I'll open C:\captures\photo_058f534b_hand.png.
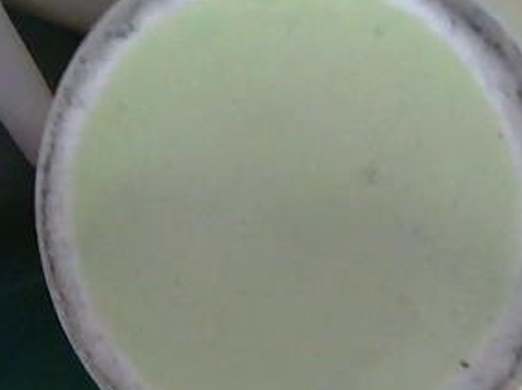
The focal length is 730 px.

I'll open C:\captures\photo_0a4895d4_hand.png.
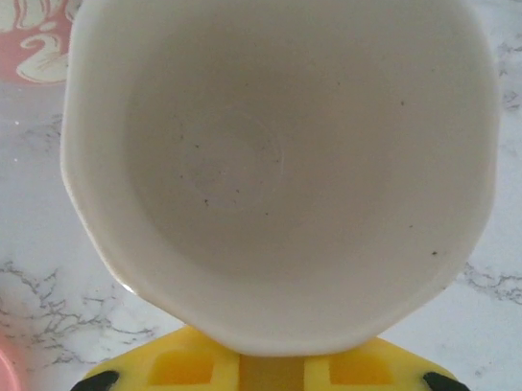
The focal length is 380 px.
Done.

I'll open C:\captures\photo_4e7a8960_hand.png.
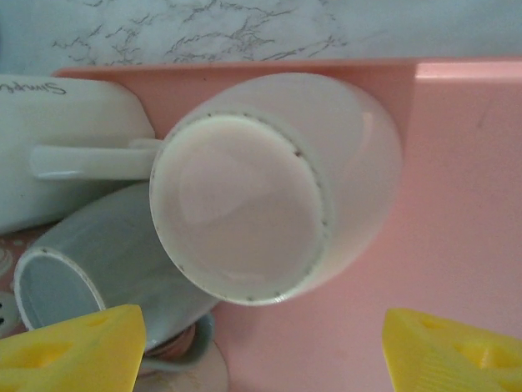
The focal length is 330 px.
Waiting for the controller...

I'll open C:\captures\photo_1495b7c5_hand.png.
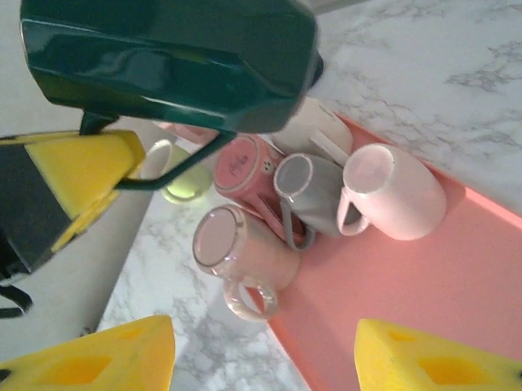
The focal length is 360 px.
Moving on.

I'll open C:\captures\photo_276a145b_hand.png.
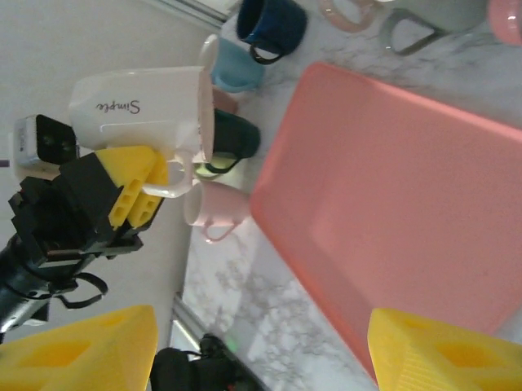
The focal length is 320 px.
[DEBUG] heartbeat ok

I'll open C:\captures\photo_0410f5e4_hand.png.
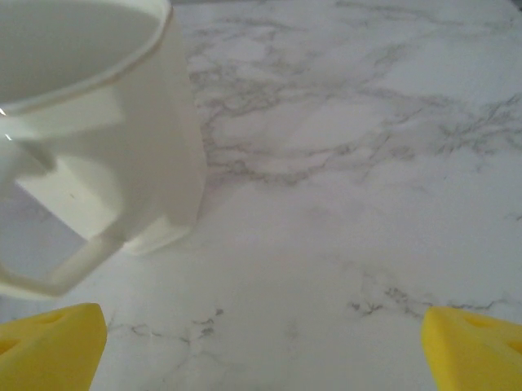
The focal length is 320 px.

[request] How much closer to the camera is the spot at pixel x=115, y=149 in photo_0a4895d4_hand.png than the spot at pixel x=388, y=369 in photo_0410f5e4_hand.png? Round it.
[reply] 7 cm
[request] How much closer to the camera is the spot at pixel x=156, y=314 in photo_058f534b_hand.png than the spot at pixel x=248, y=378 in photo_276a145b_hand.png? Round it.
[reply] 44 cm
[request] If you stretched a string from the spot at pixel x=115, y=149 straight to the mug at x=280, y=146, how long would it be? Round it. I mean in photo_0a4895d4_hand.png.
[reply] 8 cm
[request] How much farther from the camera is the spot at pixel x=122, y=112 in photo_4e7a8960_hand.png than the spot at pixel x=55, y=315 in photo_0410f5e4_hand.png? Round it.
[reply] 11 cm
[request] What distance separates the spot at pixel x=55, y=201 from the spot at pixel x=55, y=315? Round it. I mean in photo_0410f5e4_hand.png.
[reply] 5 cm
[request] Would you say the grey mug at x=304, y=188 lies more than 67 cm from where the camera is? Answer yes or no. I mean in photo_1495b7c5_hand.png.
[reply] no
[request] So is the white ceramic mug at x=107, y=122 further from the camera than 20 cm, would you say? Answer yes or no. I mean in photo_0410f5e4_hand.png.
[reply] no
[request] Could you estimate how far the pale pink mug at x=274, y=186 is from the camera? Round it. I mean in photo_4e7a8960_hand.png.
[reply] 8 cm
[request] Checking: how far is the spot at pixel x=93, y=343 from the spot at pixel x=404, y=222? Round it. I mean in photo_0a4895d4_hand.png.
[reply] 14 cm
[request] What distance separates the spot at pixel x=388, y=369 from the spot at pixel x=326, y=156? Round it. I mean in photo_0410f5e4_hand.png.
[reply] 13 cm
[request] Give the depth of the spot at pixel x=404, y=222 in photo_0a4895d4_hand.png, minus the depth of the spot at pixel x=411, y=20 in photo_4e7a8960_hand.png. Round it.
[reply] -7 cm
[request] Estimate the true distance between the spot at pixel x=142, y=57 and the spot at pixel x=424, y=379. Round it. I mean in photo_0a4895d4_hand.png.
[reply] 8 cm
